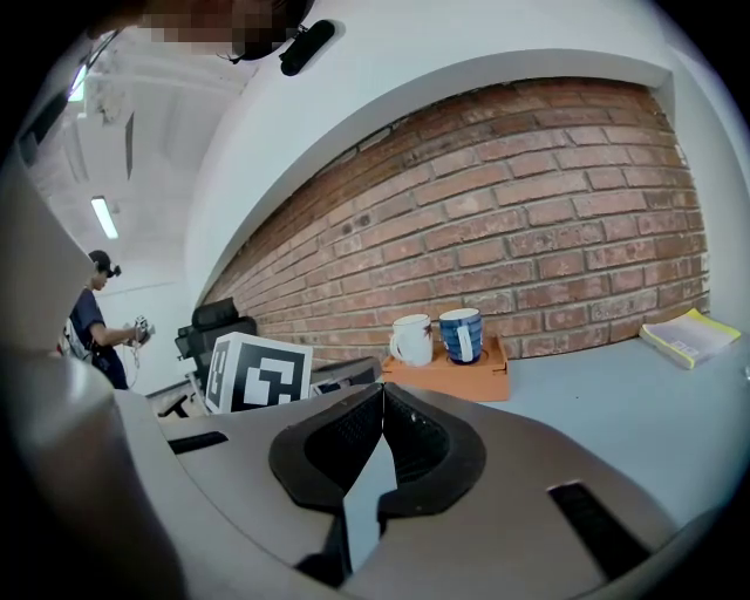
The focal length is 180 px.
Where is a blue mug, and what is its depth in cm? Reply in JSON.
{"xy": [459, 326], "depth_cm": 27.4}
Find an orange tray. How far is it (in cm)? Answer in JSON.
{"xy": [481, 382], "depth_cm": 26.2}
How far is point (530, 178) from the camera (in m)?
0.27
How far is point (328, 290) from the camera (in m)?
0.61
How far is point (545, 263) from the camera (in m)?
0.29
